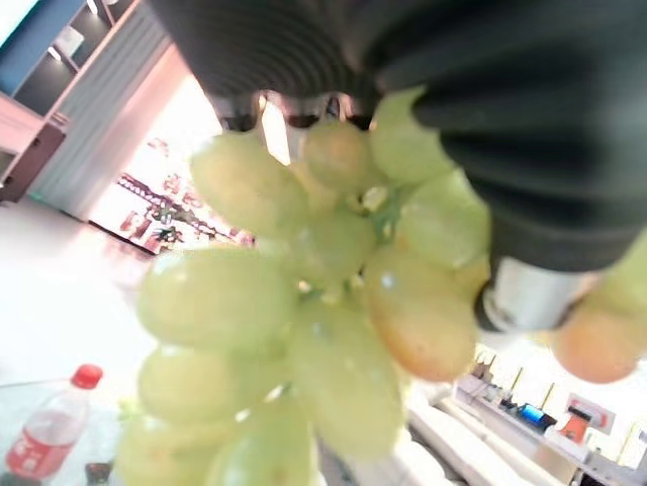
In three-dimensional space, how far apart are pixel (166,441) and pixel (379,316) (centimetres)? 6.3cm
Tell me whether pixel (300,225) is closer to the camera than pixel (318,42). nope
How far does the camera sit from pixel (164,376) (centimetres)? 7.9cm
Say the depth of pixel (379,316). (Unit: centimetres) 8.7cm
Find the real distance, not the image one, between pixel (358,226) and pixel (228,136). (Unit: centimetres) 4.4cm
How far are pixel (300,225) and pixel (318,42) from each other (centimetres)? 4.4cm
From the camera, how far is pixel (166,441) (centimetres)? 7.9cm
